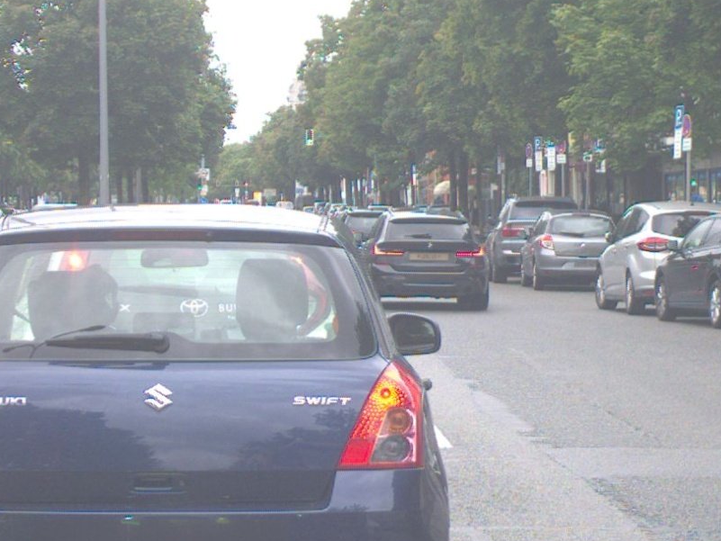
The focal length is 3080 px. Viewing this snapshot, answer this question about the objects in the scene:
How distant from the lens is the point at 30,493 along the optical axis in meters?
8.66

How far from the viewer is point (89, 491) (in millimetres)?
8608

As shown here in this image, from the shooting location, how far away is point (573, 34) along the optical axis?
68.4 m

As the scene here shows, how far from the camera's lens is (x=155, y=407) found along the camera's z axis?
871cm

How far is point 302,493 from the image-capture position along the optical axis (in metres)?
8.64

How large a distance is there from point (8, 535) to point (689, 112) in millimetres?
49275

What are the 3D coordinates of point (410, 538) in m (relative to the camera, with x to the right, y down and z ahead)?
(0.14, 0.75, 8.68)

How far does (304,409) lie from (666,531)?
6.16 m

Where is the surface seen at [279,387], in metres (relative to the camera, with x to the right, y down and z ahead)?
(-0.23, 0.33, 8.68)

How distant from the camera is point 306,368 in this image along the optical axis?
883 cm

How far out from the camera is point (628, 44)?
58.0 m

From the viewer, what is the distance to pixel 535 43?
6473 cm

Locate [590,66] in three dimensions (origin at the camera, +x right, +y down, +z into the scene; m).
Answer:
(4.82, -4.27, 64.91)

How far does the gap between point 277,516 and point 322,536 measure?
0.15m

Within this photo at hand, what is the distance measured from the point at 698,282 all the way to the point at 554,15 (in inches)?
965

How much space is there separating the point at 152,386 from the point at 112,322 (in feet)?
0.69

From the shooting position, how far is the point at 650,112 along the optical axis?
59.0 m
